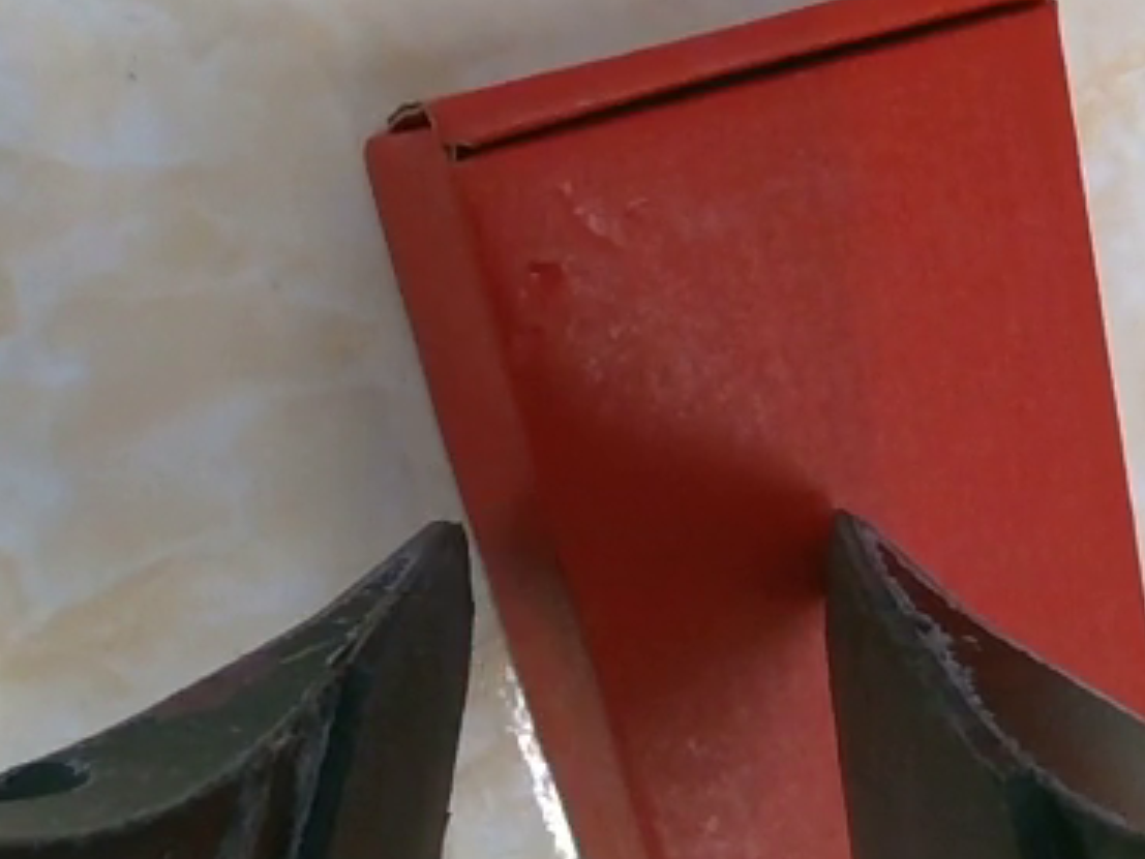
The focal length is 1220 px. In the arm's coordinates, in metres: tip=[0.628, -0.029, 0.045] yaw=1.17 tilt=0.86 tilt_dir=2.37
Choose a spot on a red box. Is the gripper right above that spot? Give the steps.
Red box: pixel (746, 280)
Spot straight below the gripper: (649, 540)
Error right in the image ≈ 0.006 m
Error up in the image ≈ 0.033 m
Image right, in the arm's axes = (cos(yaw), sin(yaw)) = (cos(1.17), sin(1.17)) = (0.390, 0.921)
Image up, in the arm's axes = (-sin(yaw), cos(yaw)) = (-0.921, 0.390)
Move = error right × image right + error up × image up = 0.006 × (0.390, 0.921) + 0.033 × (-0.921, 0.390) = (-0.028, 0.018) m
New position = tip + move = (0.628, -0.029) + (-0.028, 0.018) = (0.600, -0.011) m
Distance to move = √((-0.028)² + 0.018²) = 0.033 m
Lined up (within 0.02 m)? 0.033 ≥ 0.02, so no
